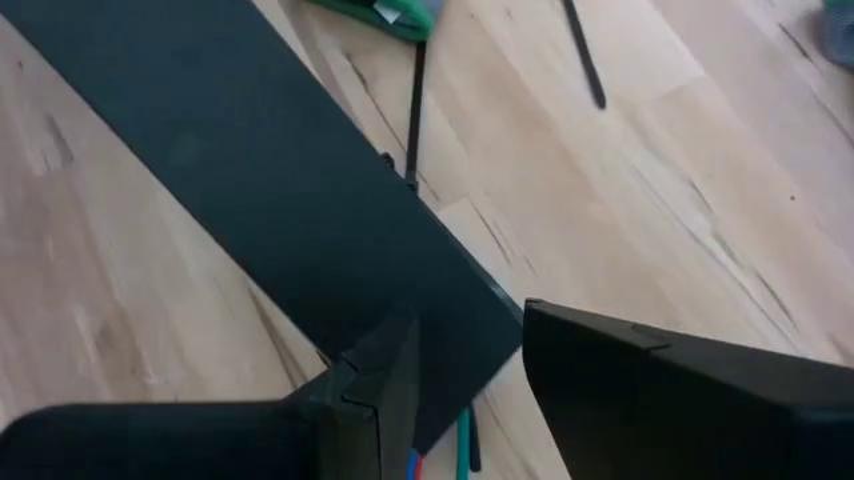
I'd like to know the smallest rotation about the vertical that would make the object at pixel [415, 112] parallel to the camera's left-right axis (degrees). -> 87
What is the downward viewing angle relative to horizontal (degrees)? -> 75
